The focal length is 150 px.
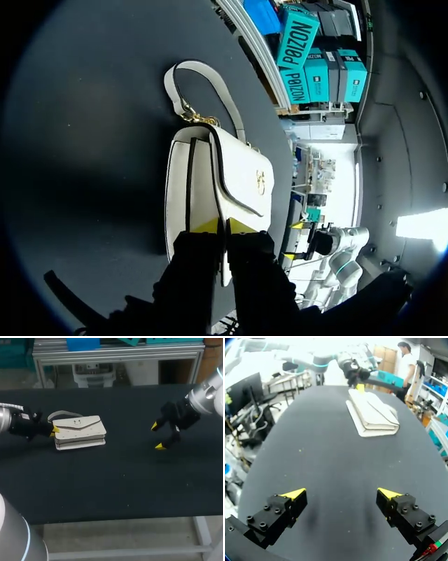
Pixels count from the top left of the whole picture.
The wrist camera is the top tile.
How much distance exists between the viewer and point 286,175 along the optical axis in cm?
65.3

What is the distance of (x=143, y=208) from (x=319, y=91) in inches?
43.38

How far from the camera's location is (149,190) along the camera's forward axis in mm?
125

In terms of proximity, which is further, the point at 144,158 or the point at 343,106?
the point at 343,106

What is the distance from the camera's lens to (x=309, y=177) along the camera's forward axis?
14.353ft

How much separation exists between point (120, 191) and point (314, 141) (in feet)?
17.449

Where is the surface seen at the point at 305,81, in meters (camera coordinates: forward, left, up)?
(0.714, -0.513, 0.534)

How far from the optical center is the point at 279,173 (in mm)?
538

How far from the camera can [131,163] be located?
0.110 meters

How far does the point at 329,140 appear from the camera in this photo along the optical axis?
4.082 metres

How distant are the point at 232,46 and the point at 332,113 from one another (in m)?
4.534

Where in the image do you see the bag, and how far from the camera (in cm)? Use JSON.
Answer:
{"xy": [231, 175], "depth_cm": 11.3}

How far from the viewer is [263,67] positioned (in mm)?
658

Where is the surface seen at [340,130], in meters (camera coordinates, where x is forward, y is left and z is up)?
(3.435, -3.616, 1.116)

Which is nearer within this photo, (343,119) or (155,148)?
(155,148)

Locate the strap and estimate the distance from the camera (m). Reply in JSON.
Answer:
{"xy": [214, 78], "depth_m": 0.180}

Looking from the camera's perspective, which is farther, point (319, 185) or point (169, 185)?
point (319, 185)

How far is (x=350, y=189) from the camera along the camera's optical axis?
3764mm

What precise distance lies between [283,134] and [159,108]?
569mm
